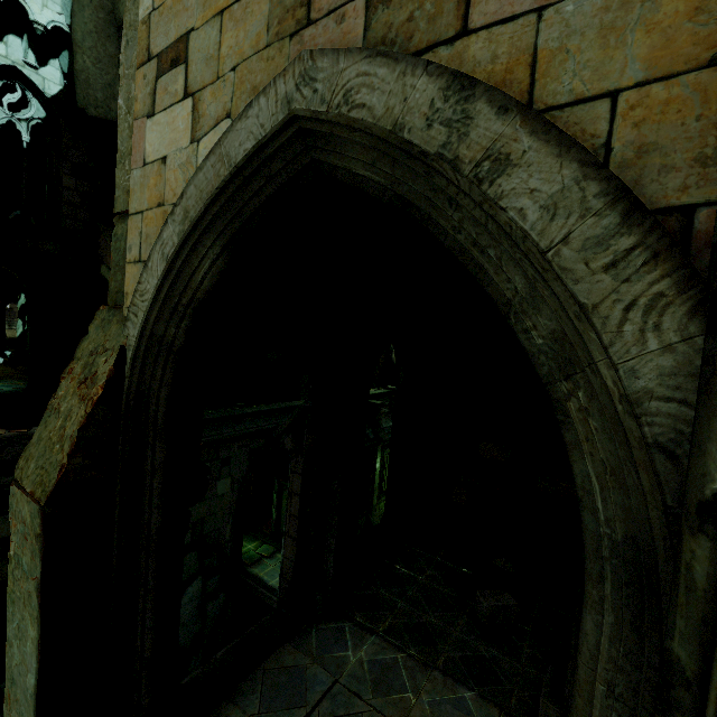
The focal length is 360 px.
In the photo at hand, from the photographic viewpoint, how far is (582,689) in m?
1.33

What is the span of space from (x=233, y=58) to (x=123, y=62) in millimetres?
1774

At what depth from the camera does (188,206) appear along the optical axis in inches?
95.5

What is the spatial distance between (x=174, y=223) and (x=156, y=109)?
1062 millimetres

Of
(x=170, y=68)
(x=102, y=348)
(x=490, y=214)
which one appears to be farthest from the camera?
(x=102, y=348)

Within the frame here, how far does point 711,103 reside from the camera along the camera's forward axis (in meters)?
1.06

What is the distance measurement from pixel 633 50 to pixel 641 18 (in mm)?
97

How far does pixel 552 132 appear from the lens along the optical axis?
1230 mm

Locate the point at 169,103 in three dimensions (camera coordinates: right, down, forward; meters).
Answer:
(-1.41, -1.91, 2.69)

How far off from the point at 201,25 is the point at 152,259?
1.63m

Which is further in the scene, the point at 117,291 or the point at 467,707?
the point at 467,707

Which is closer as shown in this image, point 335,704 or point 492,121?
point 492,121

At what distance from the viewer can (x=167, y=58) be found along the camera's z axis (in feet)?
8.88

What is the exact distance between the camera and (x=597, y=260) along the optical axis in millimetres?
1152

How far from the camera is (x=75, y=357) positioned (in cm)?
323

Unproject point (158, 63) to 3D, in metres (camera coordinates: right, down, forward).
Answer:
(-1.55, -2.29, 2.78)

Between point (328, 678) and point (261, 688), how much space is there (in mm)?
830

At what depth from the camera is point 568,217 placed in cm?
120

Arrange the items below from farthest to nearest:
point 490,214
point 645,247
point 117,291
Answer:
point 117,291 → point 490,214 → point 645,247

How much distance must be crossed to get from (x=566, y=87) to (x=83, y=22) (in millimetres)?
18933

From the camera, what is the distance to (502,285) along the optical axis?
1436mm

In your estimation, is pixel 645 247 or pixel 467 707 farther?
pixel 467 707

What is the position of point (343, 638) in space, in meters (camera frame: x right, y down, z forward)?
(-0.22, 4.12, 5.29)
